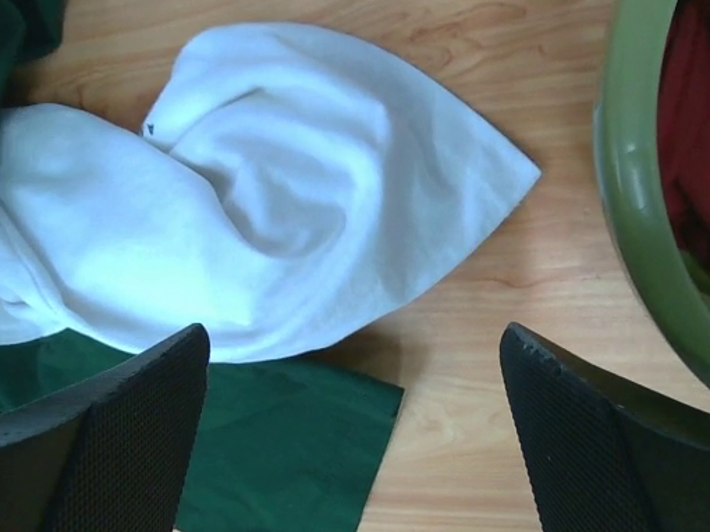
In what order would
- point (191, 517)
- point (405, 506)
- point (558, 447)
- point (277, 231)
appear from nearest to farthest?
point (558, 447) → point (277, 231) → point (405, 506) → point (191, 517)

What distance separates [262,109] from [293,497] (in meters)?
0.23

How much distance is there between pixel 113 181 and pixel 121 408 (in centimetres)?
19.2

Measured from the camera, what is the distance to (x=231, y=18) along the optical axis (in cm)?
28.2

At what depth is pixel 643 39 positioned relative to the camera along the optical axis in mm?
91

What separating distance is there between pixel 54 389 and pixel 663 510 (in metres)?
0.33

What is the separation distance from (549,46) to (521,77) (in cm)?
1.8

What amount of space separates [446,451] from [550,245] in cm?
12.5

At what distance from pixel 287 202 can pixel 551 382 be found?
0.14 metres

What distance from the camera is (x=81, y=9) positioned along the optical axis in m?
0.30

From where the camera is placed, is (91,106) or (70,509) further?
(91,106)

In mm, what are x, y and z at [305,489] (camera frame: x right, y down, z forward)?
(-29, 133, 320)

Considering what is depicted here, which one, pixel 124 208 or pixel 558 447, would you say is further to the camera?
pixel 124 208

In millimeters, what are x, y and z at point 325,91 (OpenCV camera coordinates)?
(-13, -76, 234)

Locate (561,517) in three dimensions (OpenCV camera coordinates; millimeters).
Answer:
(42, 51, 108)

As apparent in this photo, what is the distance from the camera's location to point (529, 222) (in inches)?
10.31

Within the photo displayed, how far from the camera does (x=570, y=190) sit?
0.25 m

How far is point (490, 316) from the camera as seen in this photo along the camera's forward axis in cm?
27.5

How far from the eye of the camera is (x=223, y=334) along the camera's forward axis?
0.781ft

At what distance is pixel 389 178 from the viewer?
230mm

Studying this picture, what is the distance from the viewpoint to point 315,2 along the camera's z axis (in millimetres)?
269

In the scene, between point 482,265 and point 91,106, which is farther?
point 91,106

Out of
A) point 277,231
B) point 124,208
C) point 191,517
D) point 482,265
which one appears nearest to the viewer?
point 277,231
